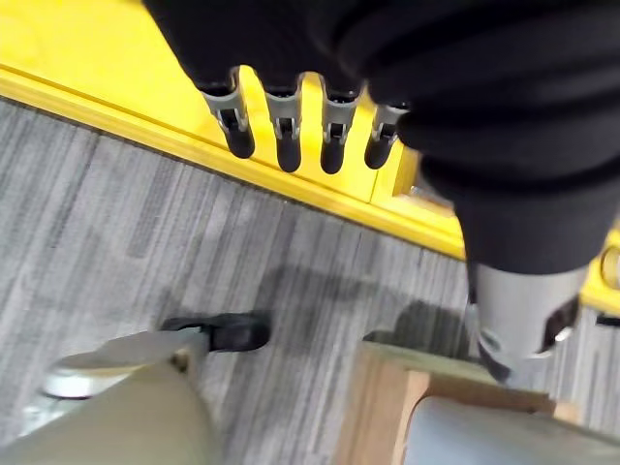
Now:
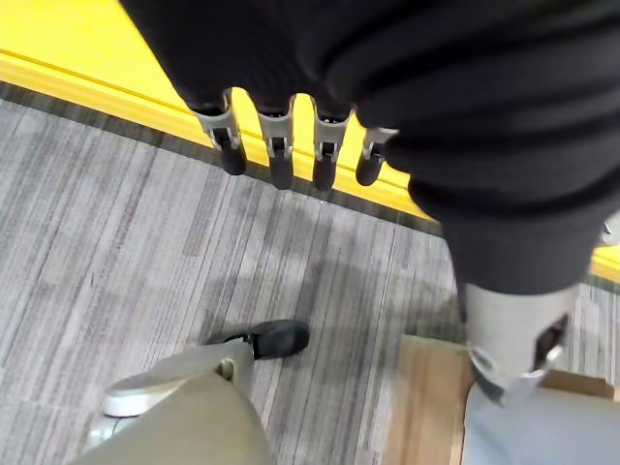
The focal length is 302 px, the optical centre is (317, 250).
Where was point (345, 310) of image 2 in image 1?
[303, 316]
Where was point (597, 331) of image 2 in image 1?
hidden
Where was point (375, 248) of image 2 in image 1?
[339, 252]
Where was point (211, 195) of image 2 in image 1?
[161, 190]
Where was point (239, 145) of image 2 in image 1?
moved
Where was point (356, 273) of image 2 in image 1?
[317, 278]
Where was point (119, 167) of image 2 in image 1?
[55, 155]
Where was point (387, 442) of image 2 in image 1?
[339, 447]
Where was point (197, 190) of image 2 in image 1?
[145, 184]
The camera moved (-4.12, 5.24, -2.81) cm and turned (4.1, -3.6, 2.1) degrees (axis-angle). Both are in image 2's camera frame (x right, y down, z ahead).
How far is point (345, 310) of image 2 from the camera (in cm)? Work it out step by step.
Same point in image 1: (303, 316)
Lens distortion: small
Corrected for the turn = (303, 316) rotated by (-4.1, 3.6, -2.1) degrees = (325, 339)
Disparity in y = 339 − 310 = 29 px
Pixels from centre = 339 − 250 = 89 px
Depth = (focal length × move down − pixels from centre × move ahead) / disparity = (302 × 5.24 − 89 × (-2.81)) / 29 = (1582.48 − (-250.09)) / 29 = 1832.57 / 29 = 63.2 cm
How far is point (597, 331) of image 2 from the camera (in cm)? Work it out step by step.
Same point in image 1: hidden, so can't triangulate
Depth ≈ 71.9 cm
